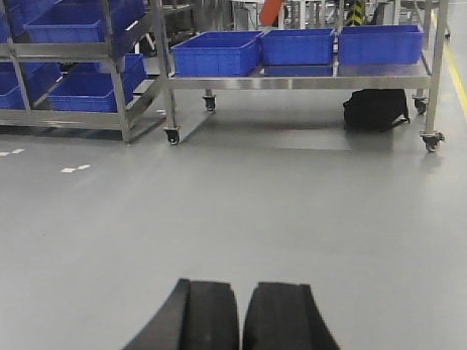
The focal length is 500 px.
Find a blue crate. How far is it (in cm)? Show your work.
Pixel: (364, 44)
Edges: (339, 44), (421, 44)
Size in pixels = 421 − 339 = 82 px
Real size ≈ 41.6 cm
Depth = focal length × real size ÷ size in pixels = 500 × 41.6 ÷ 82 = 253.7 cm
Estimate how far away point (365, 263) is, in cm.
168.9
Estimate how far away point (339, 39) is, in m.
2.718
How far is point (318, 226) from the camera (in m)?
1.923
